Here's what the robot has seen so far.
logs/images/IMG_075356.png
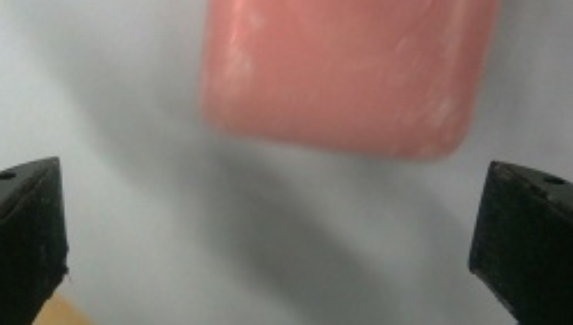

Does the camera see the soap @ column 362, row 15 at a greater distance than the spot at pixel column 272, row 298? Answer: No
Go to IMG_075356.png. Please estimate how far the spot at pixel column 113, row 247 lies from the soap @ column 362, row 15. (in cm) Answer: Around 9.0 centimeters
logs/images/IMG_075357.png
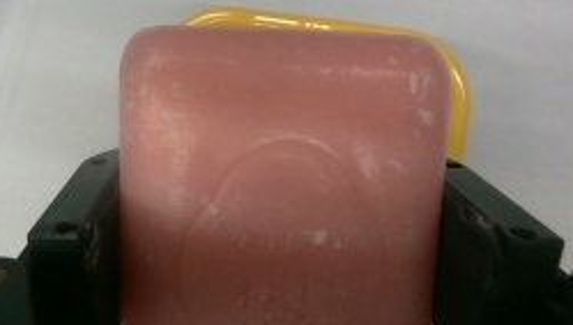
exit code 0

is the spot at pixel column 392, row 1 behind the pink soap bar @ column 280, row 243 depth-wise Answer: Yes
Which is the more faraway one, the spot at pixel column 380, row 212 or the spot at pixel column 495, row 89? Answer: The spot at pixel column 495, row 89
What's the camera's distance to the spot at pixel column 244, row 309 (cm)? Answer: Around 7.1 centimeters
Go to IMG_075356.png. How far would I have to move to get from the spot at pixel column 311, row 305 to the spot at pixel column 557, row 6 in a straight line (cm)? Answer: Around 9.6 centimeters
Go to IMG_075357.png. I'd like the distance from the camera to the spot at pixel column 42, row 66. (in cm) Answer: Around 19.0 centimeters
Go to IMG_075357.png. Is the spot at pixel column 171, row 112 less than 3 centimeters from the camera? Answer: No
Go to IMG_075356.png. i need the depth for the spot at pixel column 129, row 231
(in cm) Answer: Around 13.4 centimeters
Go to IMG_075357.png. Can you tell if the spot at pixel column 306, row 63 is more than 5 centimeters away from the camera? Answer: Yes
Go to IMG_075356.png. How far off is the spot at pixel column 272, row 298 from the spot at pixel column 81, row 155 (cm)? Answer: Around 6.6 centimeters
